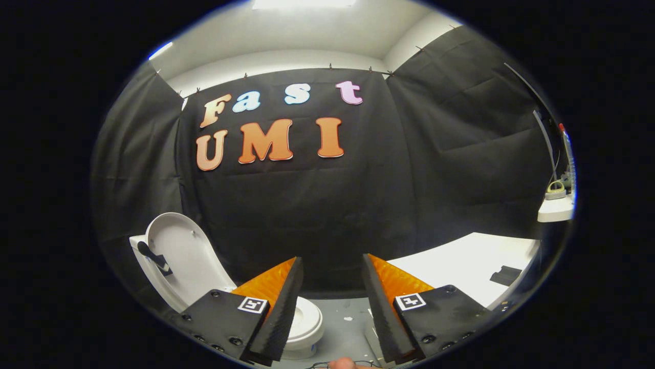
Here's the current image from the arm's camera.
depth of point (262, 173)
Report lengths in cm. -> 106.4 cm
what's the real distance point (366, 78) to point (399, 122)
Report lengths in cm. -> 56.9 cm
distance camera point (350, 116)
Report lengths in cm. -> 109.0 cm
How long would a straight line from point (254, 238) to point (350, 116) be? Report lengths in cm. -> 121.6 cm
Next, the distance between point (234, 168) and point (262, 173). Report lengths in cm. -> 24.6 cm
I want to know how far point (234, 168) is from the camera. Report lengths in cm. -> 106.0 cm
